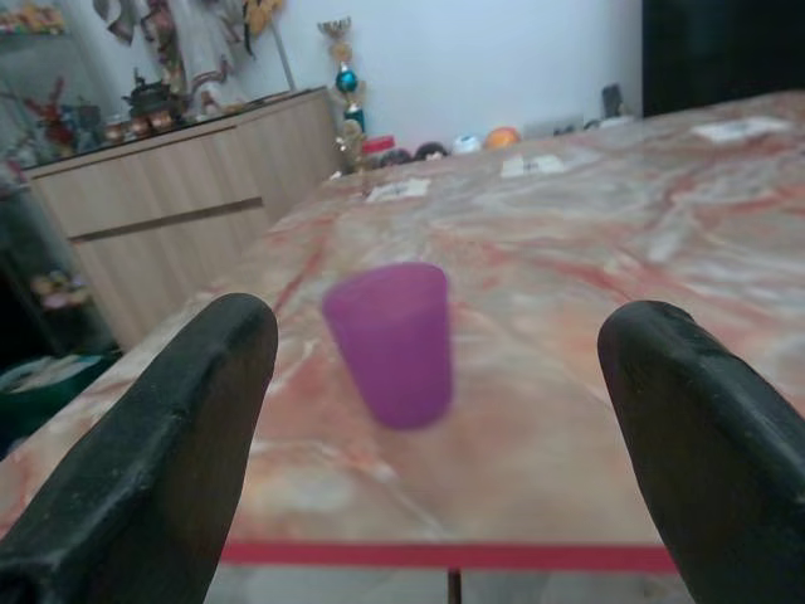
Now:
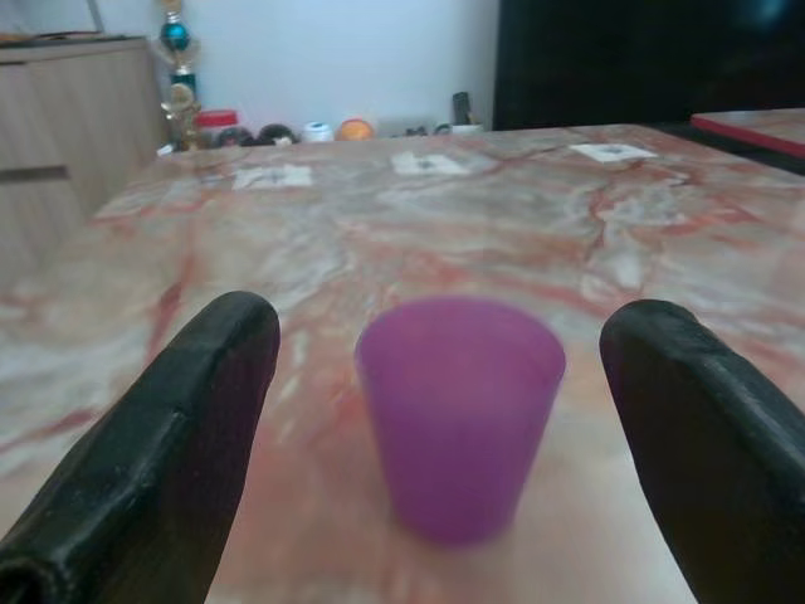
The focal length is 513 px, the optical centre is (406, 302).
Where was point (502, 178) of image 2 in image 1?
[597, 171]
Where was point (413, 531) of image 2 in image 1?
[375, 419]
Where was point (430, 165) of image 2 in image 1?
[534, 166]
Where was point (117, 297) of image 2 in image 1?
[262, 285]
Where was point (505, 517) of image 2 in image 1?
[429, 412]
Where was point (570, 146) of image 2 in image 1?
[692, 129]
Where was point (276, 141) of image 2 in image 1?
[427, 157]
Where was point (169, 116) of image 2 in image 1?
[343, 147]
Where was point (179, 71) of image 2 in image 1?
[350, 109]
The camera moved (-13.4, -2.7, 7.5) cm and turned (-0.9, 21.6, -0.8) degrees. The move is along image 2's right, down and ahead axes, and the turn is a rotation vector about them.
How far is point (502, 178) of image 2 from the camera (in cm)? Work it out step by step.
Same point in image 1: (597, 171)
Lens distortion: small
Corrected for the turn = (597, 171) rotated by (0.9, -21.6, 0.8) degrees = (398, 172)
Shift in x = 398 - 502 = -104 px
Pixels from centre = 398 - 406 = -8 px
Depth = (focal length × move right - pixels from centre × move ahead) / shift = (513 × (-13.4) - (-8) × 7.5) / (-104) = (-6874.2 - (-60)) / (-104) = -6814.2 / (-104) = 65.5 cm
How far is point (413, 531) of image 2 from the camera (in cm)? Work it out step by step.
Same point in image 1: (375, 419)
Lens distortion: small
Corrected for the turn = (375, 419) rotated by (0.9, -21.6, 0.8) degrees = (165, 420)
Shift in x = 165 - 413 = -248 px
Pixels from centre = 165 - 406 = -241 px
Depth = (focal length × move right - pixels from centre × move ahead) / shift = (513 × (-13.4) - (-241) × 7.5) / (-248) = (-6874.2 - (-1807.5)) / (-248) = -5066.7 / (-248) = 20.4 cm
